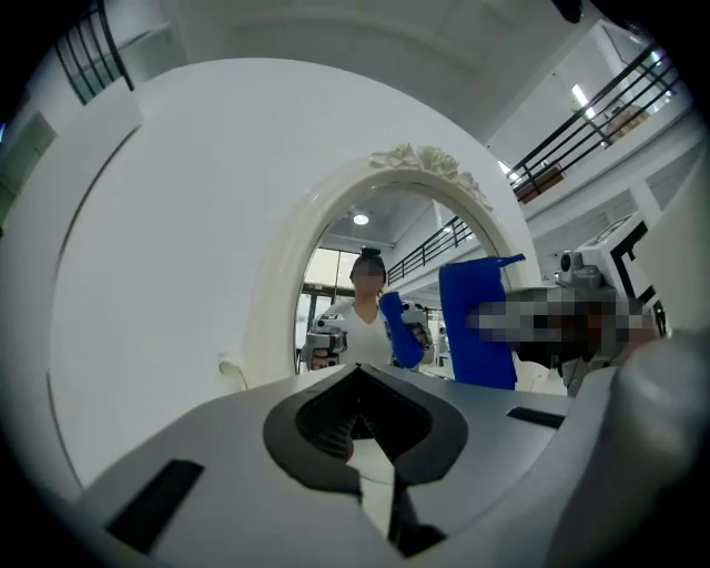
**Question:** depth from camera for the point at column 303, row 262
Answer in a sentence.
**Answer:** I'd estimate 19.6 cm.

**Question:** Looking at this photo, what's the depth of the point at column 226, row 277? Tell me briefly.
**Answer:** 17.3 cm.

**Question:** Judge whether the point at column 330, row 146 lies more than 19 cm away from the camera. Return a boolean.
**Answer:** True

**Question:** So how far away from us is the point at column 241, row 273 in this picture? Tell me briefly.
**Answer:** 17.8 cm, roughly.

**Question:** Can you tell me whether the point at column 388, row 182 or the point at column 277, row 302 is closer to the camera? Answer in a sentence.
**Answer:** That would be the point at column 277, row 302.

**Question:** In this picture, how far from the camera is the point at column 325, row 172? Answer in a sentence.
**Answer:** That's 23.8 cm.

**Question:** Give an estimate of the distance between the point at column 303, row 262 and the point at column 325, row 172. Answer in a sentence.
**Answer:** It's about 15.7 cm.

